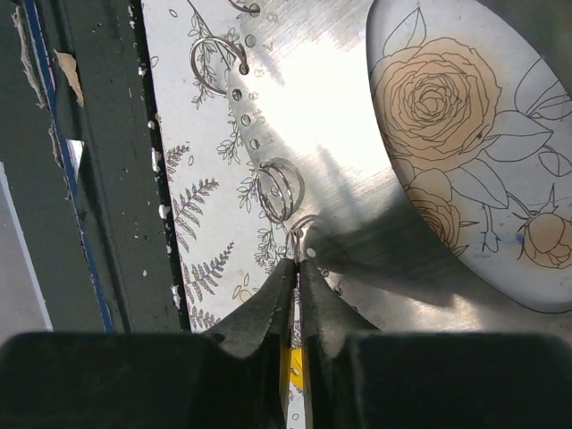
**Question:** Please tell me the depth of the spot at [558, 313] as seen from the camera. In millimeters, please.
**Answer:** It's roughly 123 millimeters from the lens.

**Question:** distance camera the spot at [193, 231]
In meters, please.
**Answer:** Roughly 0.186 meters from the viewpoint.

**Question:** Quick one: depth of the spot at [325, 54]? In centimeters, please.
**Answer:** Depth: 13.0 centimeters.

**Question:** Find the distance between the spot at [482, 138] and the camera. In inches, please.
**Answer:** Close to 4.6 inches.

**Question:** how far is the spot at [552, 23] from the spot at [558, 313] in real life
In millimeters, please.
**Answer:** Around 89 millimeters.

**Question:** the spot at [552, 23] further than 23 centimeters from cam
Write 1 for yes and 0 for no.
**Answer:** 0

